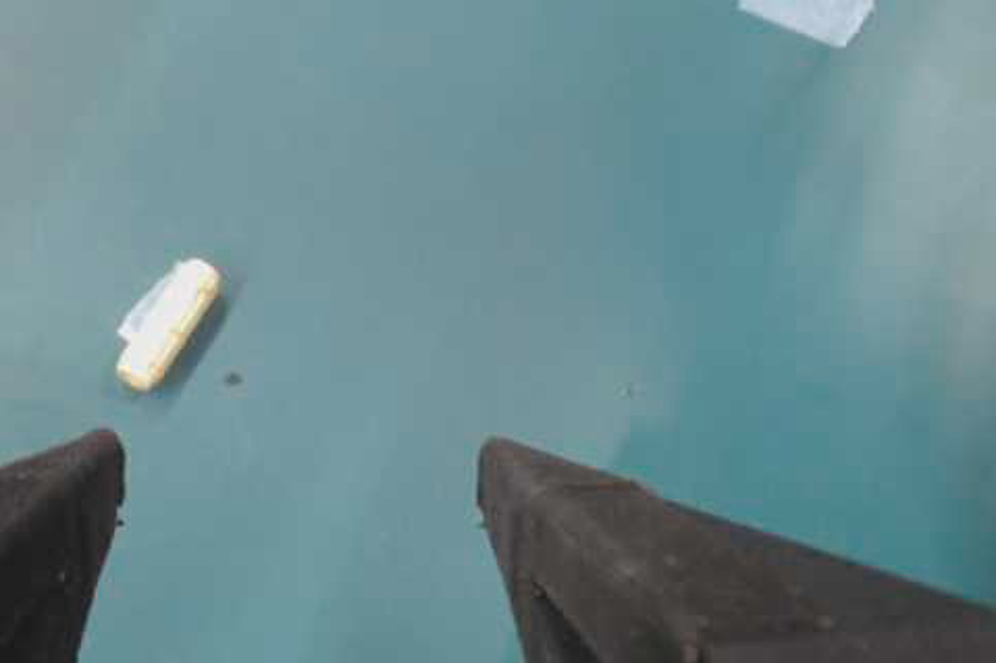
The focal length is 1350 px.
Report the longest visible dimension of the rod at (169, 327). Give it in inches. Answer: About 1.1 inches, I think.
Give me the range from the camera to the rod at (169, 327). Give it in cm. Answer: Depth: 24.0 centimetres.
